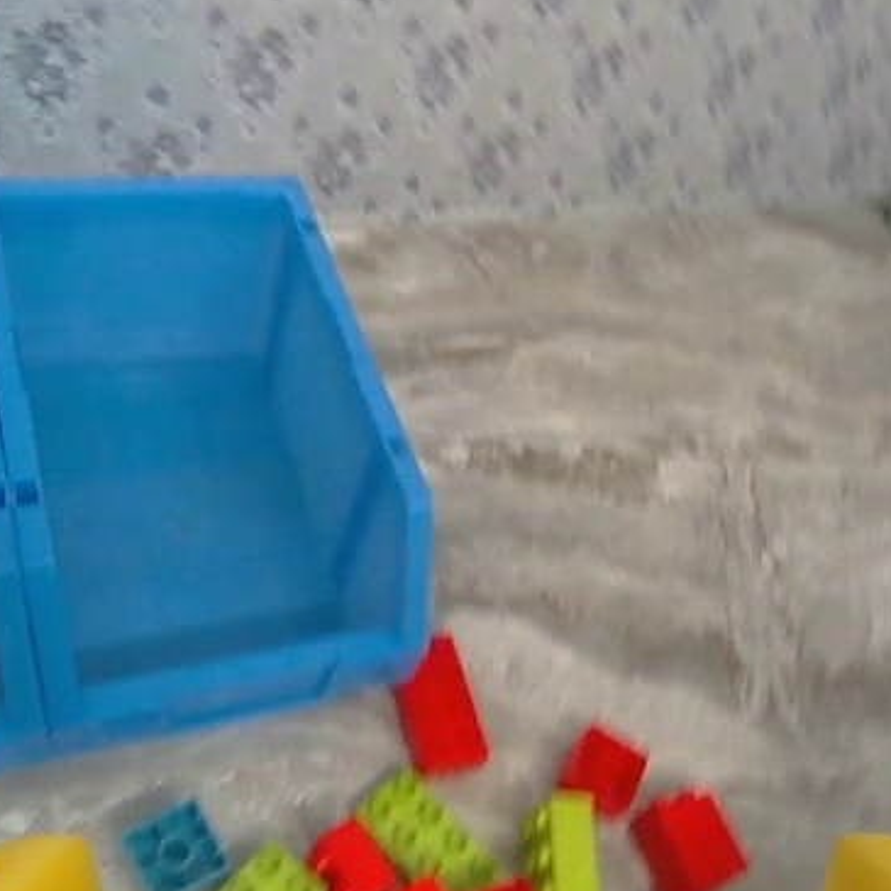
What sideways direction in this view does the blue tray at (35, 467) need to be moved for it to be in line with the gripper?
right
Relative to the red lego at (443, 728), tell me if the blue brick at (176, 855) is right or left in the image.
left
